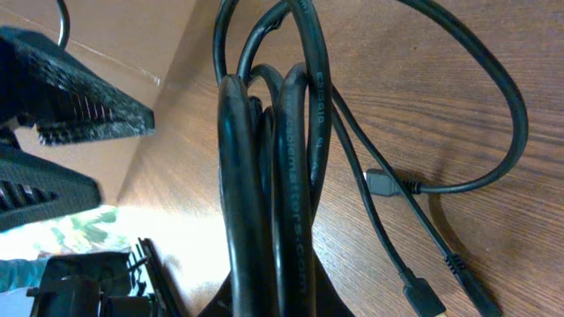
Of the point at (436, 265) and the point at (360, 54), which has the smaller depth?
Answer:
point at (436, 265)
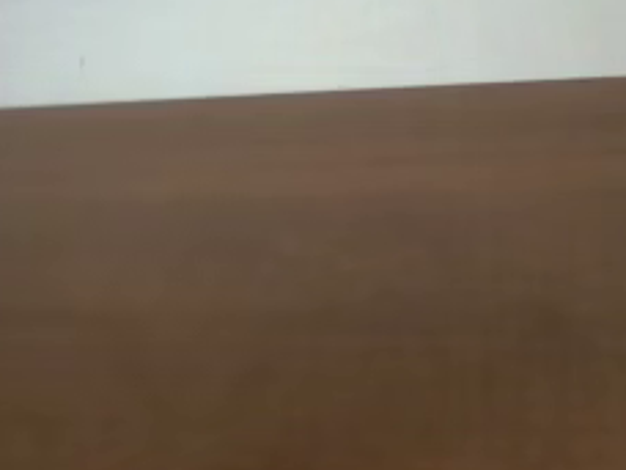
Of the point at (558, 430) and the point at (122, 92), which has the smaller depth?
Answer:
point at (558, 430)
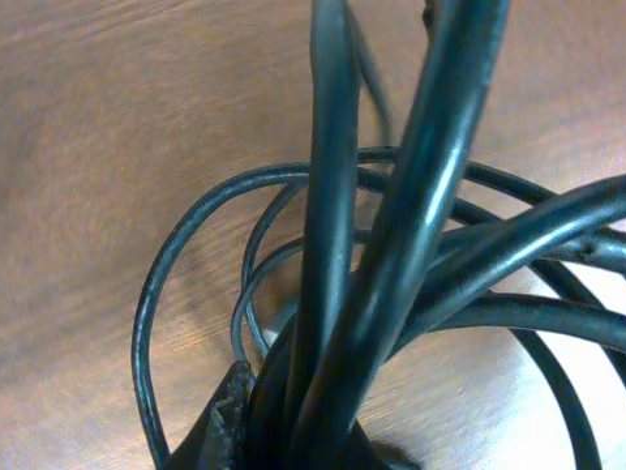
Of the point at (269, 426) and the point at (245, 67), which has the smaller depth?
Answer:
point at (269, 426)
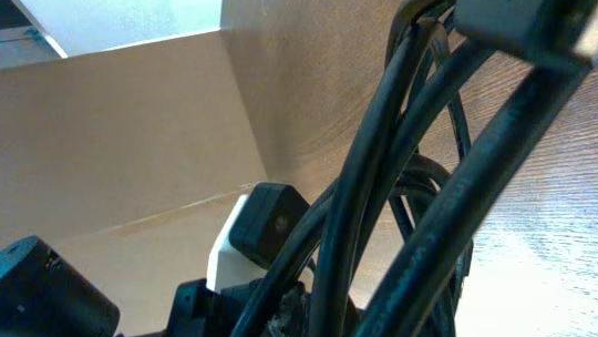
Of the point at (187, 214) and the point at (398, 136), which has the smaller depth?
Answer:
point at (398, 136)
